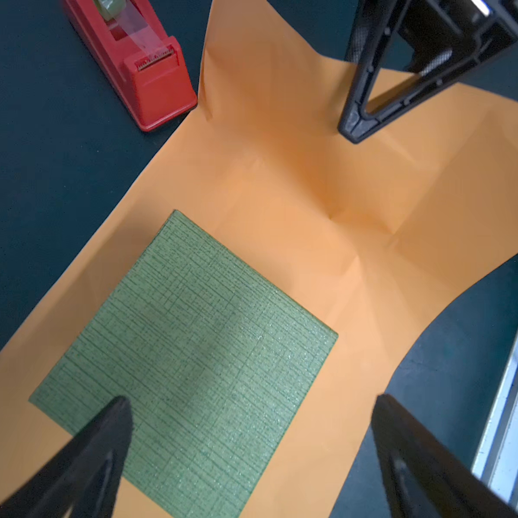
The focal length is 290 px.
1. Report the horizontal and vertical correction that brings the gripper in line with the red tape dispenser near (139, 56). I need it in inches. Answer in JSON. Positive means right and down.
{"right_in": -3.4, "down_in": -4.5}
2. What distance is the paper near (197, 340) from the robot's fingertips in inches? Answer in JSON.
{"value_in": 3.3}
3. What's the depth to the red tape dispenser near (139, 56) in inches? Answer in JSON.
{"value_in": 8.7}
